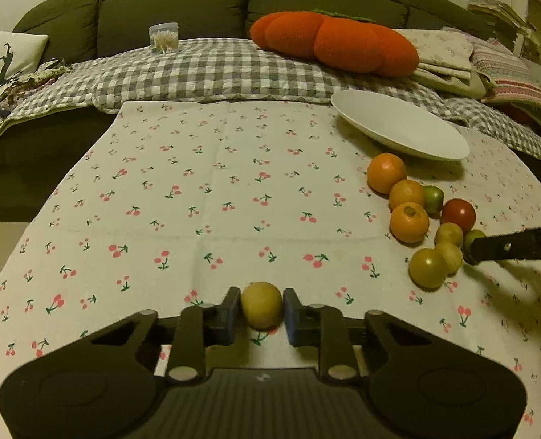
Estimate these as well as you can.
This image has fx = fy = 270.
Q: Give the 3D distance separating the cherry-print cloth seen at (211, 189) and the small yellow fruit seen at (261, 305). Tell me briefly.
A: Around 14.0 centimetres, point to point.
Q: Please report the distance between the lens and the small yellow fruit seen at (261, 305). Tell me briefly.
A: It's 13.1 centimetres away.
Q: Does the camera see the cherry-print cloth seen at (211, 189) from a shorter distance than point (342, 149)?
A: yes
